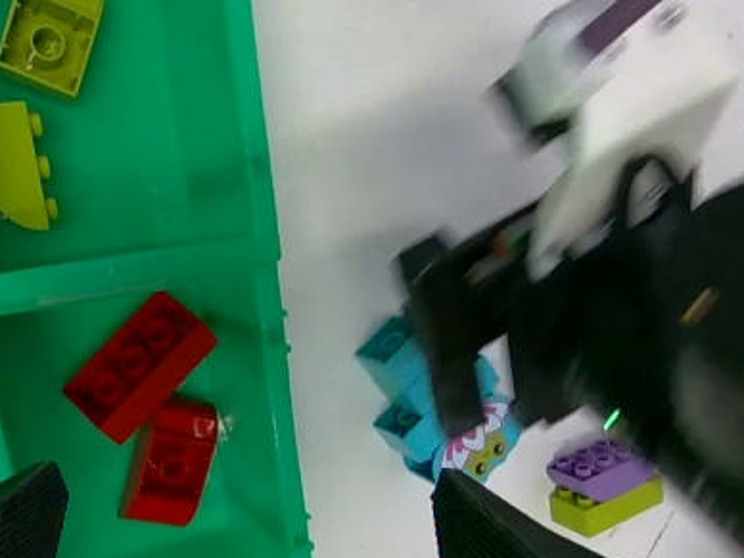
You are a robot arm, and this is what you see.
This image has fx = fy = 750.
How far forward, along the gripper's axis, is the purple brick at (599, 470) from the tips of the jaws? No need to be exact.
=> 0.17 meters
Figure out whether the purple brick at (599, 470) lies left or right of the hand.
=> right
